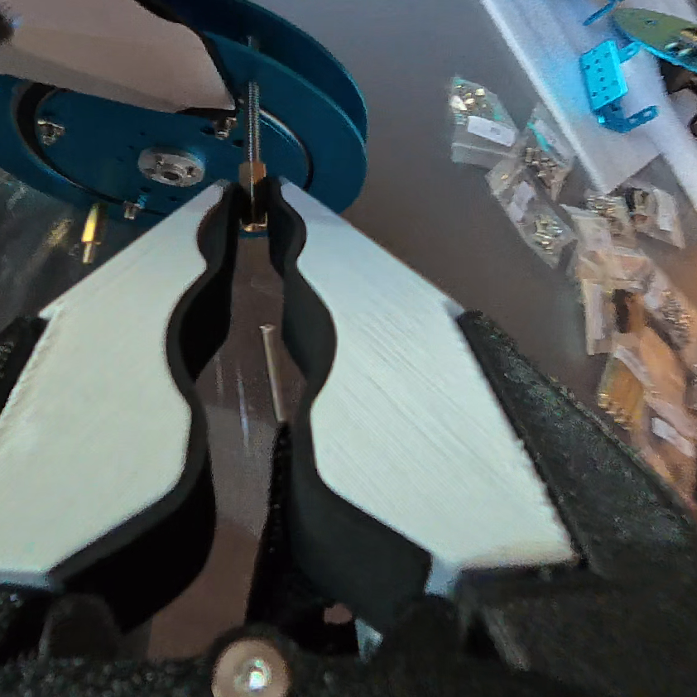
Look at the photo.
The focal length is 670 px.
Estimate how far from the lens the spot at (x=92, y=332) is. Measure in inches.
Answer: Close to 3.5 in.
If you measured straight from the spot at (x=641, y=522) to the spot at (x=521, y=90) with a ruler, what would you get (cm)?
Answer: approx 38.9 cm
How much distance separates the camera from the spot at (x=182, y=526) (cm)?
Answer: Roughly 7.3 cm.
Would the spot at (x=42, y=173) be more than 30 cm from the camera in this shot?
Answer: No
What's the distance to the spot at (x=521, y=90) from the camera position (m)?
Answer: About 0.412 m.
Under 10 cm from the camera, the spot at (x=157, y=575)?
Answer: Yes
